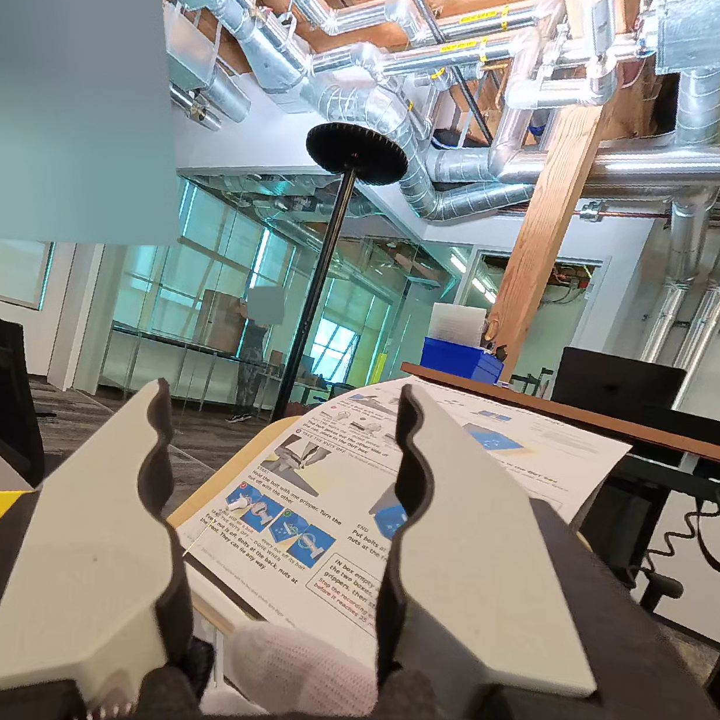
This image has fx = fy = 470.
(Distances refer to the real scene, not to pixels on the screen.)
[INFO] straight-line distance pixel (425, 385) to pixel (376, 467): 214 millimeters.
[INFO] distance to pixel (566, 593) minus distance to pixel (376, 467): -385 millimeters.
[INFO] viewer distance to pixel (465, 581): 72 millimeters.
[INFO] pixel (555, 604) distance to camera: 71 millimeters.
